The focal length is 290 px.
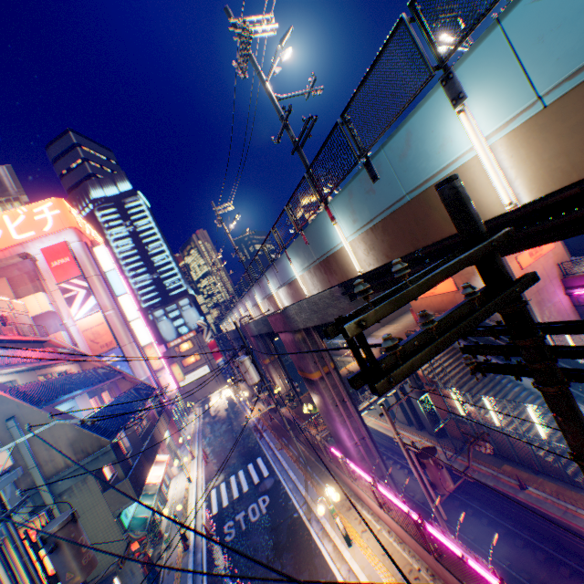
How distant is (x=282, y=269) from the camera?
15.9m

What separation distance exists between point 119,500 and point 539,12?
68.3ft

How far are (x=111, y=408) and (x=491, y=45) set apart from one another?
77.5 feet

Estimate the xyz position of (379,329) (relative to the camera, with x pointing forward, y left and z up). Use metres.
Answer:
(40.09, -11.97, -5.20)

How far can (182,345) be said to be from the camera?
59.9 m

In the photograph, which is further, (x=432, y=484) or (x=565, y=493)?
(x=565, y=493)

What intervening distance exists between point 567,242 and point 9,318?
173 ft

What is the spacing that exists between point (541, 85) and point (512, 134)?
66cm

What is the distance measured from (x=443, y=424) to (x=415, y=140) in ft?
72.4

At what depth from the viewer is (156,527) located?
17906 millimetres

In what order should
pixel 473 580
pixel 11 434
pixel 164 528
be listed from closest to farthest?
pixel 473 580, pixel 11 434, pixel 164 528

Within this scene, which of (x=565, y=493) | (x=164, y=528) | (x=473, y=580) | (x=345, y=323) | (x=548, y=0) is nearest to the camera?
(x=345, y=323)

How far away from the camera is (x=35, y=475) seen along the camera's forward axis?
522 inches

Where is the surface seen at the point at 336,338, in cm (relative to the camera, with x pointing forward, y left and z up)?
(4800, -728, -772)

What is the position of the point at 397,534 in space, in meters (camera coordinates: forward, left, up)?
(10.77, -3.89, -8.94)

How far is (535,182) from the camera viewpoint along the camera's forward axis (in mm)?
4531

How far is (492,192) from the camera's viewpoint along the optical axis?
5121 mm

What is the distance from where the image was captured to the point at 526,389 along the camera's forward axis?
65.6ft

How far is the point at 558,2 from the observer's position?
352cm

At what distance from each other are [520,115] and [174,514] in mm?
22253

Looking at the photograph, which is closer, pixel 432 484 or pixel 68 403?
pixel 432 484

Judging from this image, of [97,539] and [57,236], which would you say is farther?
[57,236]

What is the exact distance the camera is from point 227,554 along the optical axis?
47.5ft
